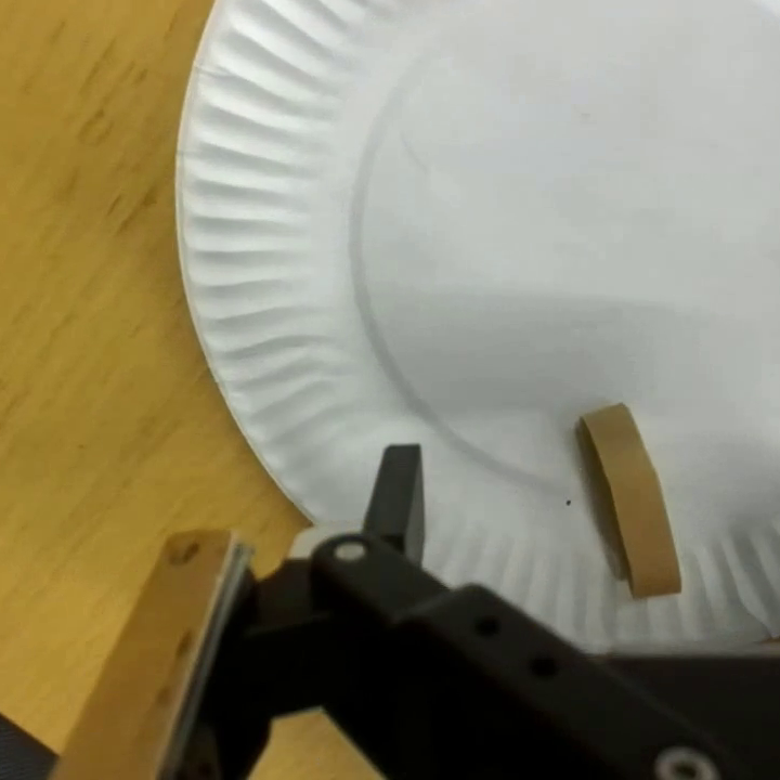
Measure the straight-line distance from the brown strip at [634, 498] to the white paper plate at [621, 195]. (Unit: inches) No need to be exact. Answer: ~3 in
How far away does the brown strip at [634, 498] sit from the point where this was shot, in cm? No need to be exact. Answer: The brown strip at [634, 498] sits about 21 cm away.
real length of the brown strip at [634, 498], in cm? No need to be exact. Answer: Looks like 6 cm.
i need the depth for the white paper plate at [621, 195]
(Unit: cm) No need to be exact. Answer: Approximately 20 cm.
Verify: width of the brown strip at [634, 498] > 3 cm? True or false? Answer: False.
